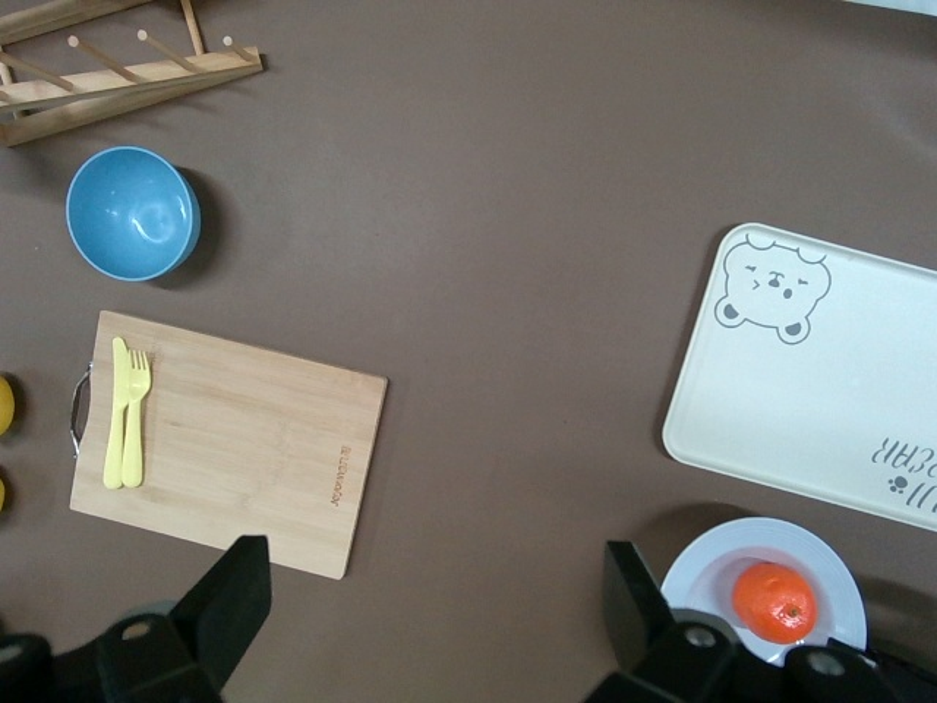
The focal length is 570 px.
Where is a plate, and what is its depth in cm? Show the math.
Position in the image: (707, 567)
Edges: (693, 542), (866, 641)
Span in pixels = sqrt((866 - 693)^2 + (641 - 542)^2) = 199 px
True span ≈ 22.2 cm
Depth = focal length * true span / span in pixels = 570 * 22.2 / 199 = 63.6 cm
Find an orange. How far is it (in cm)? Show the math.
Position in the image: (772, 599)
Edges: (750, 628), (801, 577)
Span in pixels = sqrt((801 - 750)^2 + (628 - 577)^2) = 72 px
True span ≈ 7.6 cm
Depth = focal length * true span / span in pixels = 570 * 7.6 / 72 = 60.2 cm
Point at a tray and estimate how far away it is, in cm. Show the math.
Position in the image: (805, 394)
Edges: (795, 493), (860, 253)
Span in pixels = sqrt((860 - 795)^2 + (493 - 253)^2) = 249 px
True span ≈ 26.7 cm
Depth = focal length * true span / span in pixels = 570 * 26.7 / 249 = 61.1 cm
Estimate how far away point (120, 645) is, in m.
0.103
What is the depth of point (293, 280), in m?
0.626
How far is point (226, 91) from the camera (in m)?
0.610
